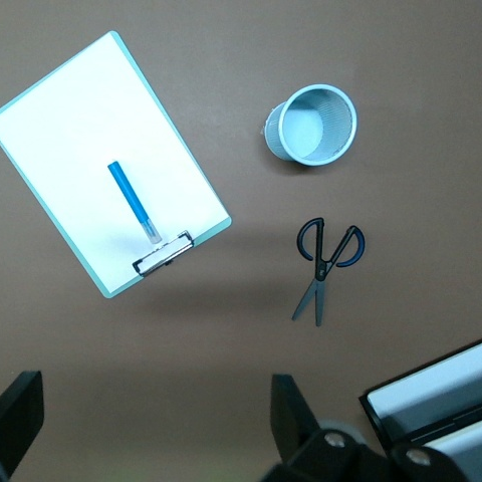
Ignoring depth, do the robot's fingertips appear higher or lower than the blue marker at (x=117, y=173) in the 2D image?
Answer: lower
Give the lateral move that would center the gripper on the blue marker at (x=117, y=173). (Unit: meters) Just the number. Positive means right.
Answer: -0.079
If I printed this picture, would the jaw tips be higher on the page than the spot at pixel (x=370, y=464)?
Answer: yes
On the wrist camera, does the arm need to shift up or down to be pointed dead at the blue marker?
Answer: up
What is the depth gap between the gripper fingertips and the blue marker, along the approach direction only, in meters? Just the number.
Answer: 0.387
